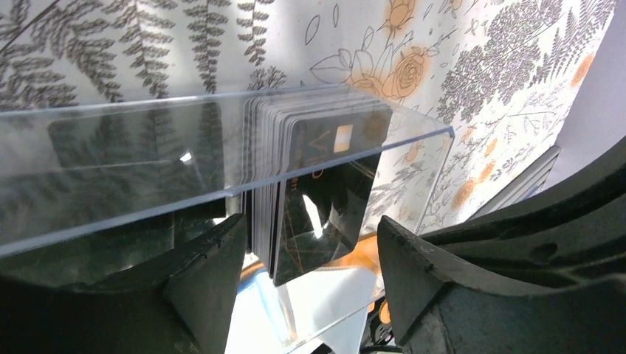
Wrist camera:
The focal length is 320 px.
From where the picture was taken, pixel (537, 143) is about 41.6 centimetres away.
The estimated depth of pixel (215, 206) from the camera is 14.7 centimetres.
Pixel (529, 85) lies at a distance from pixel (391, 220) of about 26.7 centimetres.
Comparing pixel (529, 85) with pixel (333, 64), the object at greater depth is pixel (529, 85).
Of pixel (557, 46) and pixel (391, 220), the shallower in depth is pixel (391, 220).
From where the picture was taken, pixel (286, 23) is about 12.6 centimetres away.
